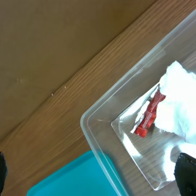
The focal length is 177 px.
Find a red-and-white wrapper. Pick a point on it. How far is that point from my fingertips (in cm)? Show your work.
Where the fingertips would meet: pixel (89, 162), depth ≈ 9.5 cm
Red-and-white wrapper: pixel (148, 111), depth ≈ 32.4 cm
Ahead = object depth − fingertip depth = 32.4 − 9.5 = 22.9 cm
Right of the fingertips ≈ 10.7 cm
Down from the fingertips ≈ -0.8 cm
Straight-line distance = √(ahead² + right² + down²) = √(22.9² + 10.7² + (-0.8)²) = 25.3 cm
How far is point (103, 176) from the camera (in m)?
0.38
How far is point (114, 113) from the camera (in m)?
0.37
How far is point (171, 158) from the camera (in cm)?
32.0
